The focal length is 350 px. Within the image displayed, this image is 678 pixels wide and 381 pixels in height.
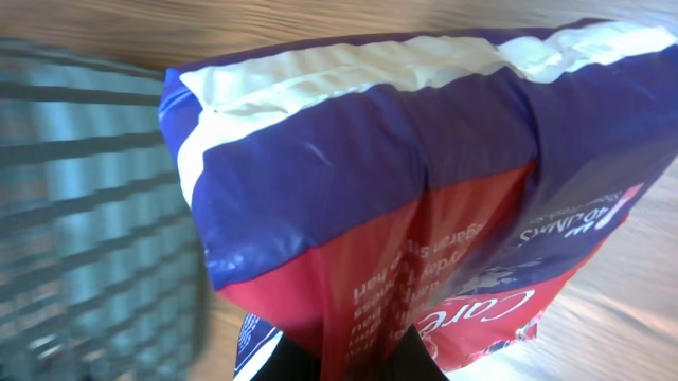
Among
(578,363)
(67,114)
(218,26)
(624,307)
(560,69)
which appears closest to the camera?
(560,69)

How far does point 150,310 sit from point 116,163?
0.14m

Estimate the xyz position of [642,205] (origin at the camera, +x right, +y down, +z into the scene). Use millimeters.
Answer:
(181, 9, 203)

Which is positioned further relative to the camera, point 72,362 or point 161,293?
point 161,293

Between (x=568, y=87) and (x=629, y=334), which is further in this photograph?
(x=629, y=334)

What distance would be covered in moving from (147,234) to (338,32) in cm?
21.5

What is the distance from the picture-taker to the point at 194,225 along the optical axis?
32.5 centimetres

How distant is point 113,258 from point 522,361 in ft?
1.02

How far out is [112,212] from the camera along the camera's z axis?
235mm

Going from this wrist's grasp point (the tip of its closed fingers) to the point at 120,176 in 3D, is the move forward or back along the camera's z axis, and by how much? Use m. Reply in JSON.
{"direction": "forward", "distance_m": 0.139}

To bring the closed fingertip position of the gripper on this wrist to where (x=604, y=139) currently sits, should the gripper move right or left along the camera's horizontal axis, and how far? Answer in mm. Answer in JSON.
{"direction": "right", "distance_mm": 50}

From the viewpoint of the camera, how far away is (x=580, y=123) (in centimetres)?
6.3

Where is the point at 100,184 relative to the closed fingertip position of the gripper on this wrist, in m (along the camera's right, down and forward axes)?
(-0.155, -0.038, 0.126)

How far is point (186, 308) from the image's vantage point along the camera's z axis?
347 mm

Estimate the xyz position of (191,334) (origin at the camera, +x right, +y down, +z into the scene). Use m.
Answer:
(-0.161, 0.155, 0.369)

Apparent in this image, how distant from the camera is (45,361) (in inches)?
8.29

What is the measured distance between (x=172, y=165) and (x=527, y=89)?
274 millimetres

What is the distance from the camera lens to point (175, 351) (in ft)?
1.14

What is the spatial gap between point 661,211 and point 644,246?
0.02 m

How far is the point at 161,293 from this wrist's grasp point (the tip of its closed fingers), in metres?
0.27

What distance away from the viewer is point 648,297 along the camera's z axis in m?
0.21

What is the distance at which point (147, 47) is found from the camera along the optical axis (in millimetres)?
338

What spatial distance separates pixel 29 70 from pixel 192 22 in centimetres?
15.6

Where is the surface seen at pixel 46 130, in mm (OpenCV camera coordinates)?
(-163, -33, 188)

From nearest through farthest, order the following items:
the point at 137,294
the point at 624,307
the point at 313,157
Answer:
1. the point at 313,157
2. the point at 624,307
3. the point at 137,294

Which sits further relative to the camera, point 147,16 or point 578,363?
point 147,16

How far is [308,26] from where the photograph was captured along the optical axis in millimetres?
264
